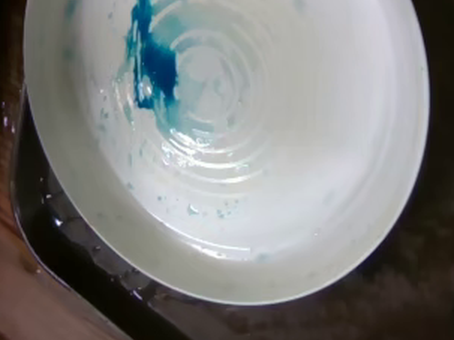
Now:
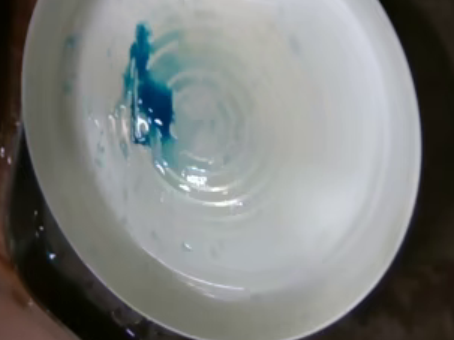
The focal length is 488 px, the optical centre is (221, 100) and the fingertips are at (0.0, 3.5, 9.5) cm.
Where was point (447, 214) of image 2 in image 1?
[453, 170]
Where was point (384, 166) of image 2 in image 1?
[390, 127]
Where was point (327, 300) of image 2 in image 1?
[331, 259]
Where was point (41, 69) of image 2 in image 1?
[42, 34]
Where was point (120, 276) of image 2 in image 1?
[127, 240]
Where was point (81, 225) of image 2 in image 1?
[87, 191]
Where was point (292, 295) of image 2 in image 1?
[298, 255]
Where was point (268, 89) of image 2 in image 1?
[273, 49]
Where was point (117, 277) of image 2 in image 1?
[124, 242]
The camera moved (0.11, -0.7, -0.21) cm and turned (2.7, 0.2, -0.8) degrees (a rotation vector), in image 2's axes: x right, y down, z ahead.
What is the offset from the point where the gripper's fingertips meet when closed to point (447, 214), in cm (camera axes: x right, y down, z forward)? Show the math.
Same point in image 1: (453, 170)
Lens distortion: small, but there's too little parallax to triangulate reliably
Depth ≈ 17.2 cm
Right of the camera = (x − centre x) × depth ÷ focal length = (447 − 221) × 17.2 ÷ 488 = 8.0 cm
Down from the camera = (y − centre y) × depth ÷ focal length = (214 − 100) × 17.2 ÷ 488 = 4.0 cm
Offset = (right, down, depth) − fingertips = (8.0, 4.0, 17.2) − (0.0, 3.5, 9.5) = (8.0, 0.5, 7.7) cm
If I closed now, would that point be between the fingertips? no
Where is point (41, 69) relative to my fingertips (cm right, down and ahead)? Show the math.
Same point in image 1: (42, 34)
Lens distortion: small
Without the rotation = (42, 34) rotated by (-2.7, -0.2, 0.8) degrees = (42, 55)
Shift in y = 55 − 69 = -14 px
Pixels from centre = 55 − 100 = -45 px
Depth = (focal length × move down − pixels from centre × move ahead) ÷ shift = (488 × (-0.7) − (-45) × (-0.21)) ÷ (-14) = (-341.6 − 9.45) ÷ (-14) = -351.05 ÷ (-14) = 25.1 cm
Right of the camera = (x − centre x) × depth ÷ focal length = (41 − 221) × 25.1 ÷ 488 = -9.3 cm
Down from the camera = (y − centre y) × depth ÷ focal length = (69 − 100) × 25.1 ÷ 488 = -1.6 cm
Offset = (right, down, depth) − fingertips = (-9.3, -1.6, 25.1) − (0.0, 3.5, 9.5) = (-9.3, -5.1, 15.6) cm
If I closed now, would that point be between the fingertips? no
